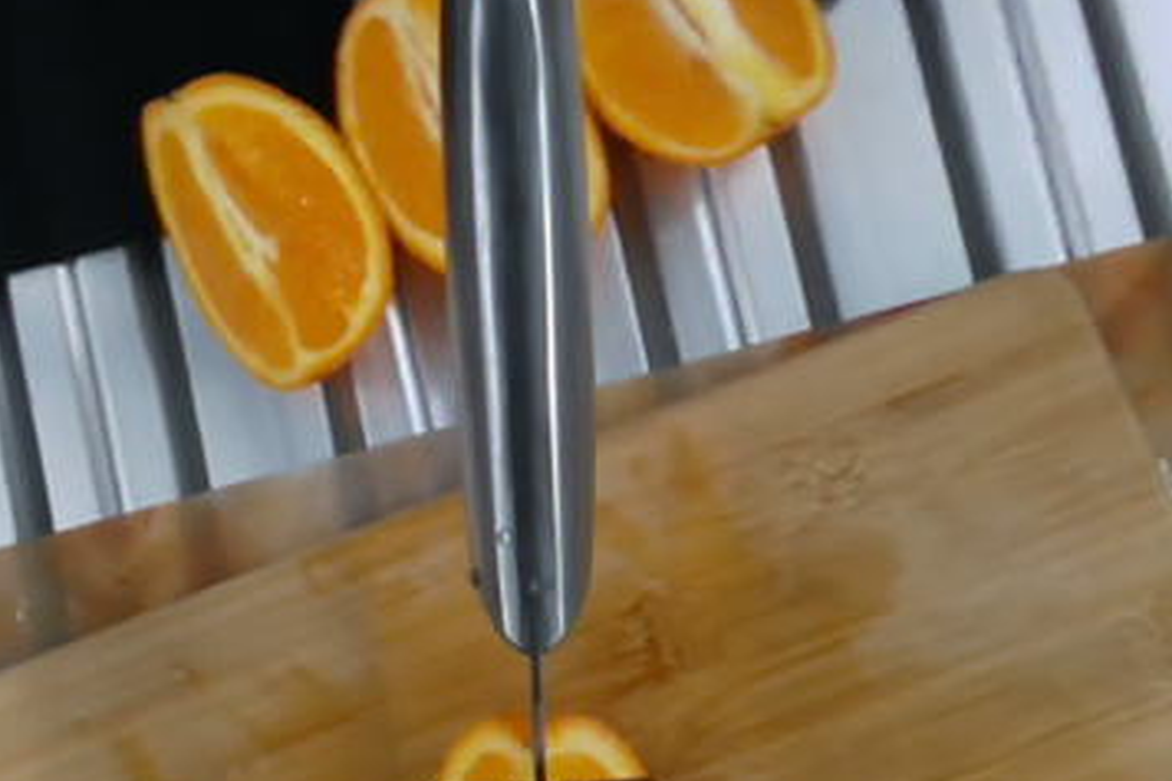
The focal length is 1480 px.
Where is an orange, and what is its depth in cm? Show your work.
Position in the image: (268, 209)
Edge pixels: (201, 81), (341, 361)
Apparent span = sqrt((341 - 201)^2 + (361 - 81)^2) = 313 px
Real span: about 7.2 cm
Distance from the camera = focal length * real span / apparent span = 1480 * 7.2 / 313 = 34.0 cm
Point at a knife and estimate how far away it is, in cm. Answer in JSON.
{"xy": [511, 47], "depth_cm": 15.7}
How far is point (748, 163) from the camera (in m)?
0.364
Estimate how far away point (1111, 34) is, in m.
0.359
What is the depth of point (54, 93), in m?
0.377
